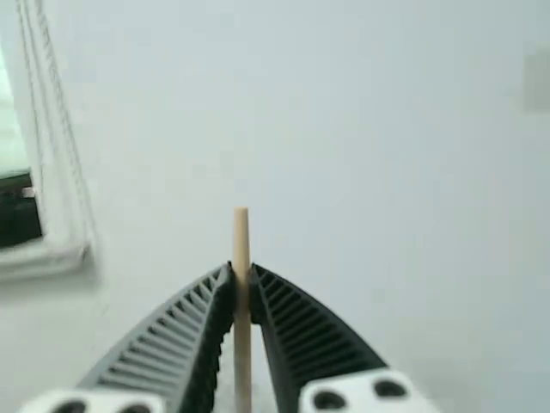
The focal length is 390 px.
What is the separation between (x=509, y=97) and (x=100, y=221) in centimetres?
49.0

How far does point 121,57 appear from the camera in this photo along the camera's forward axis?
462mm

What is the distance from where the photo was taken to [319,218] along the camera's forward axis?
0.450 m

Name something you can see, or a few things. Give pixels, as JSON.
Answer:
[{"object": "wooden chopstick", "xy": [241, 283]}]

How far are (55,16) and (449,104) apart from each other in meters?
0.470

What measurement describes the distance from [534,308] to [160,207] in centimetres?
44.3

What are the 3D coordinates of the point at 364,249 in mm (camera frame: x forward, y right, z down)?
(448, 106, 50)

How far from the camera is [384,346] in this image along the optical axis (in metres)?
0.458

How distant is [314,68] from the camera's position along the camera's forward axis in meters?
0.432

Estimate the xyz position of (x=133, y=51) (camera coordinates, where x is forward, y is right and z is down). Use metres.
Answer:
(0.459, -0.164, -0.183)

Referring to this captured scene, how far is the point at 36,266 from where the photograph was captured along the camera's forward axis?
0.516 m

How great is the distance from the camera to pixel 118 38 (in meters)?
0.459

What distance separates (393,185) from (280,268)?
161 millimetres

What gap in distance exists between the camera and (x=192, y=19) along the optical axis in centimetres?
44.5

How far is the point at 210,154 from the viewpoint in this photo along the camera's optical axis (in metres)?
0.460

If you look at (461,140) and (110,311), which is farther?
(110,311)

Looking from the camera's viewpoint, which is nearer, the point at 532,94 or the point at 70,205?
the point at 532,94
